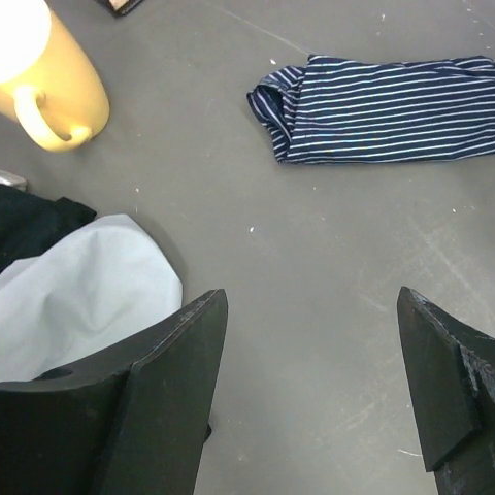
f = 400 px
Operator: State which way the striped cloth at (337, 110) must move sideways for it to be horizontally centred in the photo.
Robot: left
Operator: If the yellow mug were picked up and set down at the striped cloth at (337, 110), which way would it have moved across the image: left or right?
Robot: right
